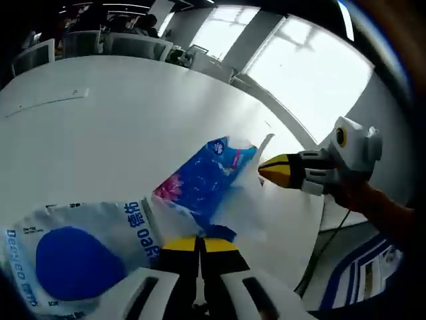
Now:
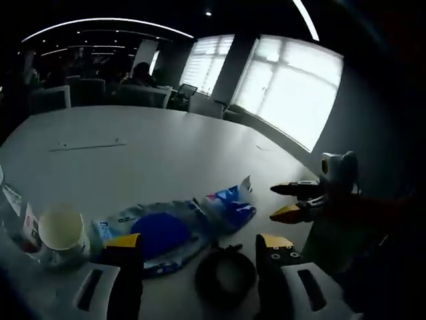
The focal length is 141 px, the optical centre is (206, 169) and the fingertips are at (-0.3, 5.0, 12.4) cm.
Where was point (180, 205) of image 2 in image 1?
[112, 213]
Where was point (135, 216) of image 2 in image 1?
[43, 226]
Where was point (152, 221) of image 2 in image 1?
[54, 241]
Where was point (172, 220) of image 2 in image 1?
[90, 244]
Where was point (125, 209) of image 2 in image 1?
[31, 212]
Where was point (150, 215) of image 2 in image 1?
[56, 229]
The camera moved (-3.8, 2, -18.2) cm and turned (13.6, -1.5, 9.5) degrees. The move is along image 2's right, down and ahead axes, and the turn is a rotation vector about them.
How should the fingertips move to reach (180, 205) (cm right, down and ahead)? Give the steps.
Same point in image 1: (112, 213)
Lens distortion: too large to triangulate
Estimated depth ≈ 29.0 cm
Right of the camera ≈ -5.7 cm
Down from the camera ≈ 7.7 cm
From the fingertips = (right, down, depth) − fingertips = (-5.7, 7.7, 29.0) − (-0.3, 5.0, 12.4) = (-5.4, 2.7, 16.6) cm
Between the fingers? no
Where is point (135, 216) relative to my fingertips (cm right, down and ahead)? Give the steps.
Same point in image 1: (43, 226)
Lens distortion: too large to triangulate
Estimated depth ≈ 22.9 cm
Right of the camera ≈ -13.3 cm
Down from the camera ≈ 8.7 cm
From the fingertips = (right, down, depth) − fingertips = (-13.3, 8.7, 22.9) − (-0.3, 5.0, 12.4) = (-13.0, 3.7, 10.5) cm
Between the fingers? no
